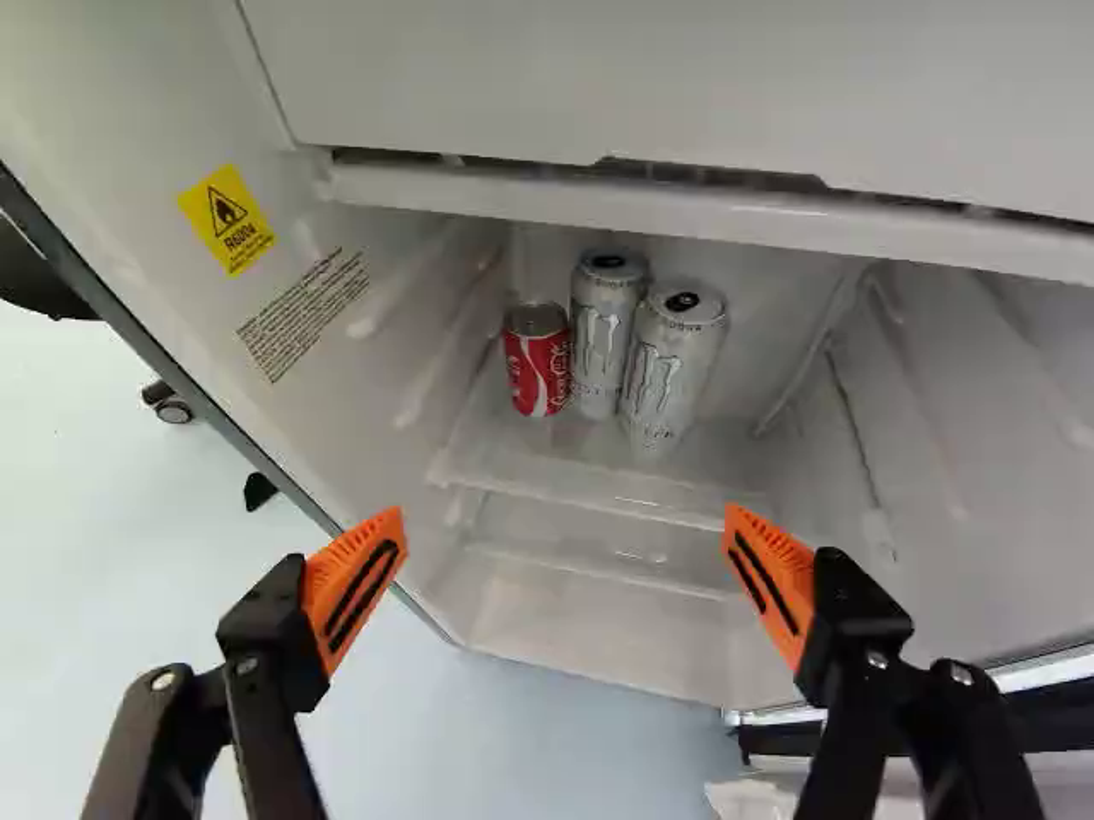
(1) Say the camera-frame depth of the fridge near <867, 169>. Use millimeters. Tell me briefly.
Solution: 139 millimetres.
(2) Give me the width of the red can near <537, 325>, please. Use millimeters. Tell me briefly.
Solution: 53 millimetres wide.
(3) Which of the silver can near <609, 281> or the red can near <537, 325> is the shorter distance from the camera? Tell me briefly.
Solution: Going with the silver can.
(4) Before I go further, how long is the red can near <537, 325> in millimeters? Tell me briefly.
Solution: 104 millimetres or so.
